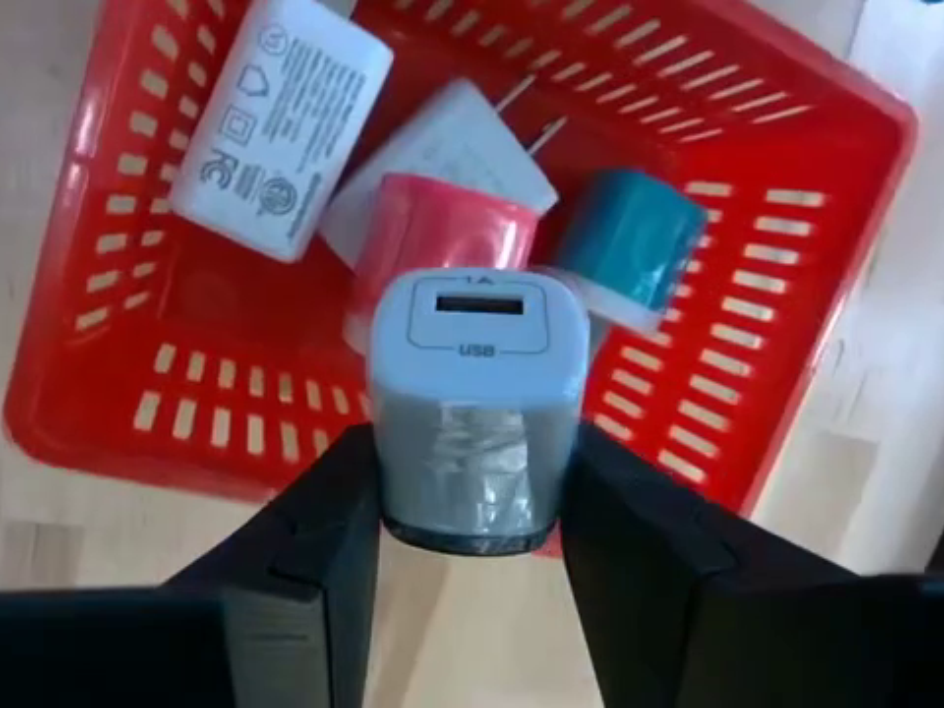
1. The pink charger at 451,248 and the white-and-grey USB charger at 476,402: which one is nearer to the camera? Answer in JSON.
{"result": "white-and-grey USB charger"}
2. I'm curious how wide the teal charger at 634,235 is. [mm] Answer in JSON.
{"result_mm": 30}
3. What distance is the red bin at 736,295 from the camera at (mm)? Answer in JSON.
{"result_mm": 159}
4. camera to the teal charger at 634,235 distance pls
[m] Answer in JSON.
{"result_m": 0.154}
